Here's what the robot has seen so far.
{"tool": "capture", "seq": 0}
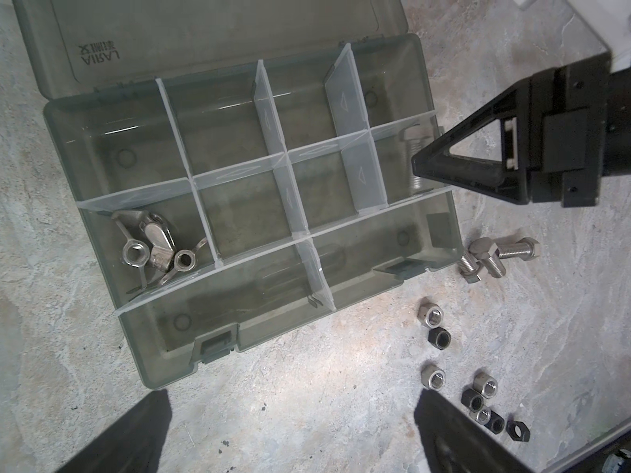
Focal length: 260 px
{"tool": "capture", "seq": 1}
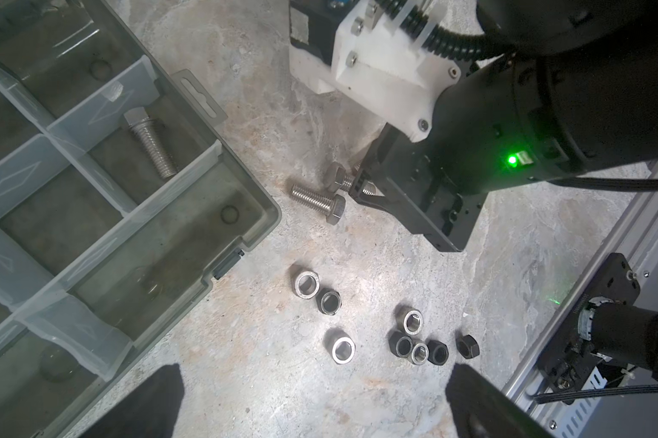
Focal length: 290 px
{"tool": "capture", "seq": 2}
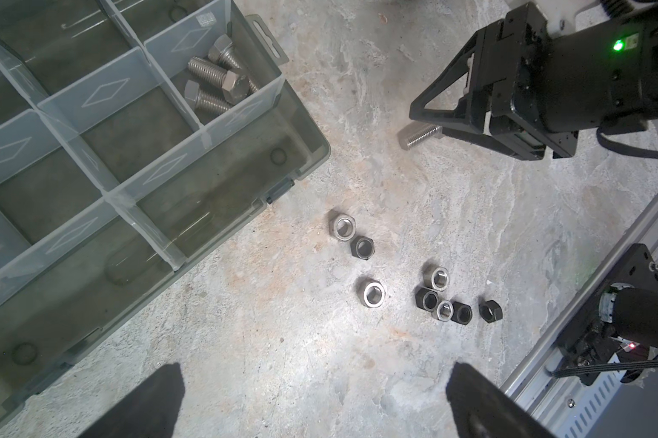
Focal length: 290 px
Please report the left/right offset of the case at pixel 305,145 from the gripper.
Left: 6 mm.
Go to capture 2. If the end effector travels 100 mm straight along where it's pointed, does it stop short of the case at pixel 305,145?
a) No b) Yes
b)
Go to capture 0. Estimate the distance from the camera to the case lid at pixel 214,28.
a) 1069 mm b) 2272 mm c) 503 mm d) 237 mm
d)
